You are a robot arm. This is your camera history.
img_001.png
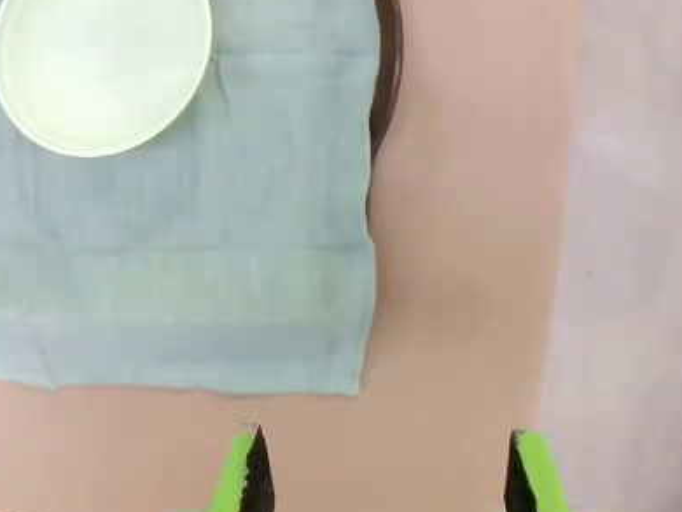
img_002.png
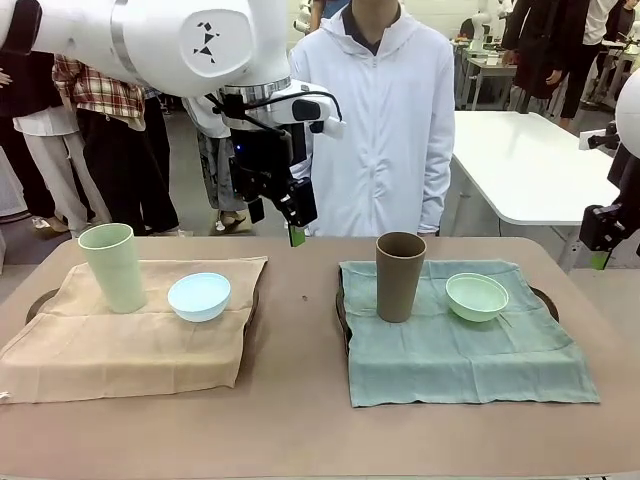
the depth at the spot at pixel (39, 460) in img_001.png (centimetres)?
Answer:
37.7 centimeters
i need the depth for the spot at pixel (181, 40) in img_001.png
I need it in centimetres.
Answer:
32.5 centimeters
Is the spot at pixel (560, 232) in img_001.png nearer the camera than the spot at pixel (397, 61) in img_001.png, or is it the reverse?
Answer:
The spot at pixel (397, 61) in img_001.png
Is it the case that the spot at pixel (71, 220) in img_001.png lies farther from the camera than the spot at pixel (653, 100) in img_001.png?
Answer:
Nope
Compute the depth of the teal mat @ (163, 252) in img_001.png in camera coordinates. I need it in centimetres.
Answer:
35.4 centimeters
